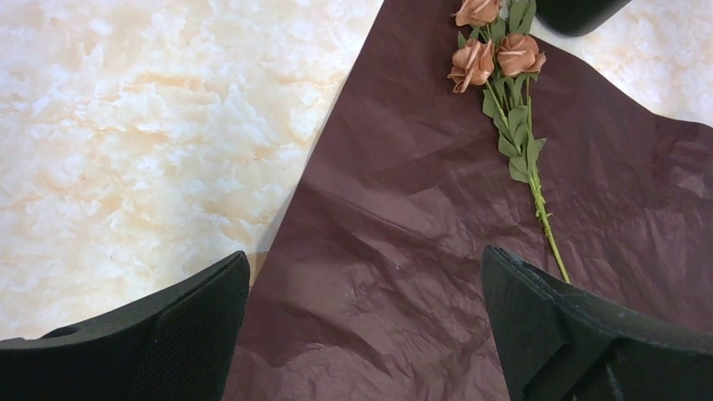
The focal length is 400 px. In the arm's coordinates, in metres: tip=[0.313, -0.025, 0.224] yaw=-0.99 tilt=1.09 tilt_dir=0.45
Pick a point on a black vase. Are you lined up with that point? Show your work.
Black vase: pixel (576, 8)
Where the gripper would land if lowered straight down: (311, 274)
Offset right in the picture ≈ 0.264 m
Offset up in the picture ≈ 0.278 m
Picture right, in the arm's axes = (cos(yaw), sin(yaw)) = (cos(-0.99), sin(-0.99)) = (0.549, -0.836)
Picture up, in the arm's axes = (-sin(yaw), cos(yaw)) = (0.836, 0.549)
Move = offset right · picture right + offset up · picture up = 0.264 · (0.549, -0.836) + 0.278 · (0.836, 0.549) = (0.377, -0.068) m
New position = tip + move = (0.313, -0.025) + (0.377, -0.068) = (0.690, -0.093) m
Distance to move = √(0.377² + (-0.068)²) = 0.383 m
Lined up (within 0.02 m)? 0.383 ≥ 0.02, so no
